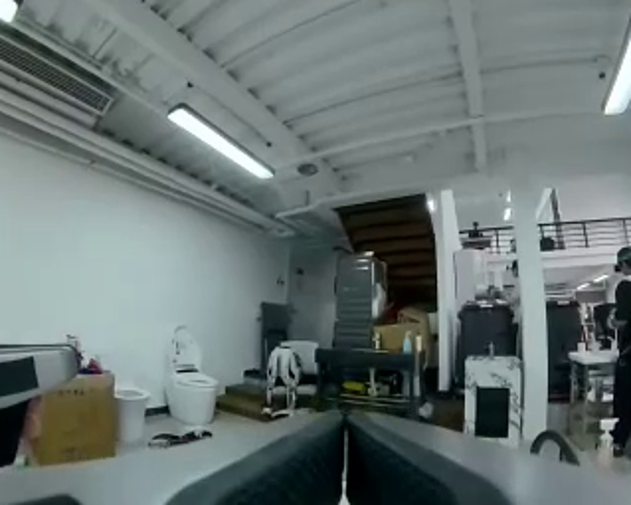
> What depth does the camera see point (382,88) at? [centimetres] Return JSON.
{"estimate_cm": 221.1}
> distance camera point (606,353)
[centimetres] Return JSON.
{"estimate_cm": 183.7}
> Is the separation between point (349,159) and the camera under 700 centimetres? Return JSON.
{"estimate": true}
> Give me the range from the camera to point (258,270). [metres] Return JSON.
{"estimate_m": 4.737}
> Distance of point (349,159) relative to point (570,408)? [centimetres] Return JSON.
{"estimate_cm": 353.3}
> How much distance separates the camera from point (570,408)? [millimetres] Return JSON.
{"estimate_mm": 2057}
